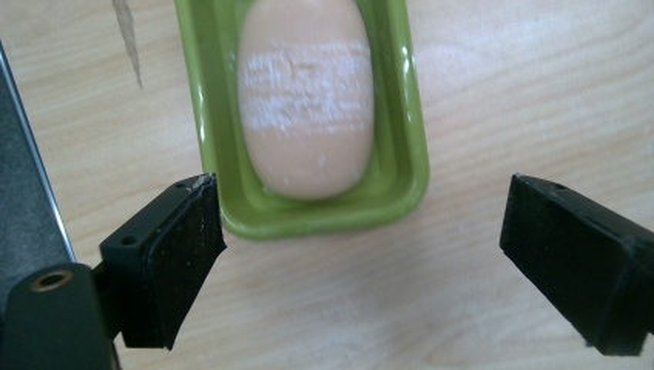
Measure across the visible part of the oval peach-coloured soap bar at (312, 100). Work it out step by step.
Real span ≈ 5.7 cm
Edges: (238, 100), (372, 100)
Span in pixels = 372 - 238 = 134 px
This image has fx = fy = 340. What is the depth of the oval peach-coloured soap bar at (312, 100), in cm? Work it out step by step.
Depth = focal length × real span / span in pixels = 340 × 5.7 / 134 = 14.5 cm
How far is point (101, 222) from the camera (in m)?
0.19
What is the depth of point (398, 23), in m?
0.13
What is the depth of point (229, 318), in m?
0.18
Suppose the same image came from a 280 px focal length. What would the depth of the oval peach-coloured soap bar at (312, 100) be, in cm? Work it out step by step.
Depth = focal length × real span / span in pixels = 280 × 5.7 / 134 = 11.9 cm
